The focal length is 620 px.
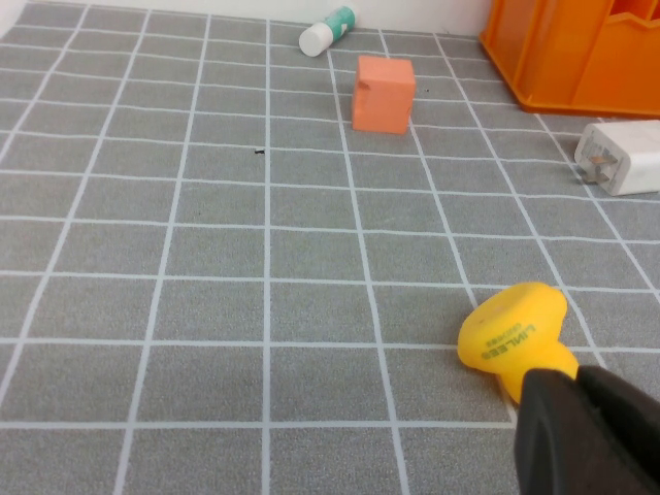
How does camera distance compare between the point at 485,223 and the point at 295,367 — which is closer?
the point at 295,367

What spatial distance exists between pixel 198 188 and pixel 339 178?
8.3cm

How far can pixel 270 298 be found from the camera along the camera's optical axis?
28.4cm

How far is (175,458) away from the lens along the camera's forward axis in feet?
0.718

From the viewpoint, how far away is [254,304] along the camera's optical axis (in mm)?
280

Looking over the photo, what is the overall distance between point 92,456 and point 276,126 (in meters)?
0.253

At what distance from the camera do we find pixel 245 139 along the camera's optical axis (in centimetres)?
39.2

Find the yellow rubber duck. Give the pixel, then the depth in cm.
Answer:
(516,335), 23.1 cm

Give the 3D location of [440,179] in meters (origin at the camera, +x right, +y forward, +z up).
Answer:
(0.070, 0.380, 0.046)

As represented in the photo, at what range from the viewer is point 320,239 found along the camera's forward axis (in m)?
0.322

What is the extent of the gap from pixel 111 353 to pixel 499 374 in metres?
0.159

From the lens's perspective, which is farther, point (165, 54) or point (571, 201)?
point (165, 54)

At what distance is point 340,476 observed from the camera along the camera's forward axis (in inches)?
8.65

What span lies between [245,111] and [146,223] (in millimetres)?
136

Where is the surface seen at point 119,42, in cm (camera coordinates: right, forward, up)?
(-16.0, 48.4, 16.4)

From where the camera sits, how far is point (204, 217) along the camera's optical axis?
0.327 metres

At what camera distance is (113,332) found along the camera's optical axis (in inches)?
10.23

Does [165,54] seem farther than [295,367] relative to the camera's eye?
Yes
